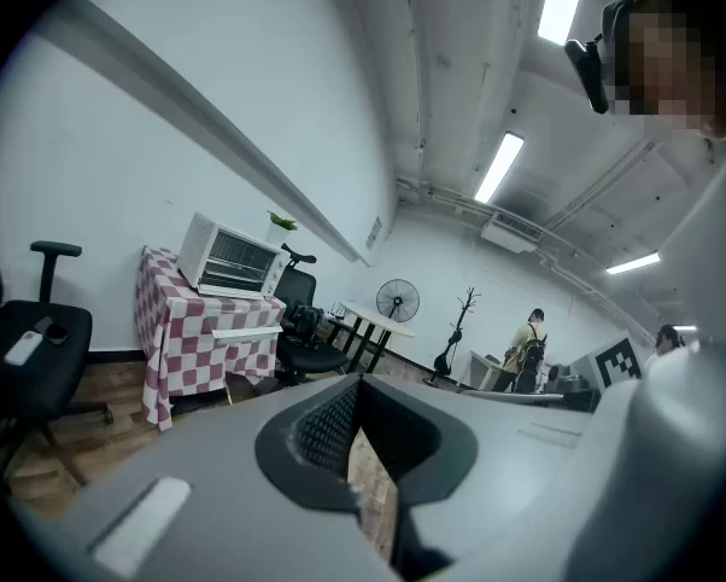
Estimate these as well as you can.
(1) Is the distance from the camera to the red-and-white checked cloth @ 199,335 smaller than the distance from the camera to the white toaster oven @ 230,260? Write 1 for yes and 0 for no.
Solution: 1
